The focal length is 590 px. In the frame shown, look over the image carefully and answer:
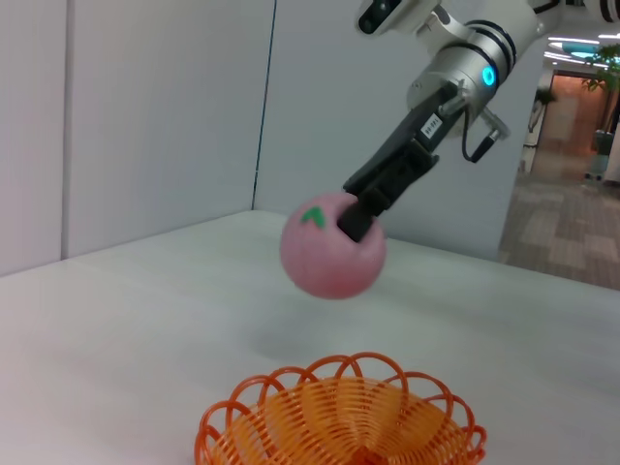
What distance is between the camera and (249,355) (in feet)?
1.439

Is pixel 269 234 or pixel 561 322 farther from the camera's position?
pixel 269 234

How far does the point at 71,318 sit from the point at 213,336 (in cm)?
11.1

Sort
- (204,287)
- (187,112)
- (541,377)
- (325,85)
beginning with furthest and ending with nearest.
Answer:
(325,85) > (187,112) > (204,287) > (541,377)

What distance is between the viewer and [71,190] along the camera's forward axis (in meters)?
0.571

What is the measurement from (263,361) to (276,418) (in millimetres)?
111

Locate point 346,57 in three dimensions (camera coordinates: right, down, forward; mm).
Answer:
(59, -243, 808)

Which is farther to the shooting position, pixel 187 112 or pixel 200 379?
pixel 187 112

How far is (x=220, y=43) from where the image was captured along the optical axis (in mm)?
732

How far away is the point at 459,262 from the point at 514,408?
363 mm

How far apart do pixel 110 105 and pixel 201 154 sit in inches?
6.67

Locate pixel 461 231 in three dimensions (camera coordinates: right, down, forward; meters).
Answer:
(0.215, -0.006, 0.806)

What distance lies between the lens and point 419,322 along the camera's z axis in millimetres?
546

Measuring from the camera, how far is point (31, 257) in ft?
1.793

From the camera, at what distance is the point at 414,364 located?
18.04 inches

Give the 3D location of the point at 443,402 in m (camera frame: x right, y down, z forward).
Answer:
(0.096, 0.115, 0.406)

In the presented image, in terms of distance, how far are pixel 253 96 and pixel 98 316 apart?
0.447 m

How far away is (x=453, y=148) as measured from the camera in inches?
31.03

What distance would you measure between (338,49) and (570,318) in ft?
1.486

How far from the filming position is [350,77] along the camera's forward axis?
2.665 feet

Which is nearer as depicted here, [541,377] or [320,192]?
[541,377]

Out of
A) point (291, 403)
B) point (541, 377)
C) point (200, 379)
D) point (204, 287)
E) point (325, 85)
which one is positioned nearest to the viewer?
point (291, 403)

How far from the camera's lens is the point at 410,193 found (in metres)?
0.819
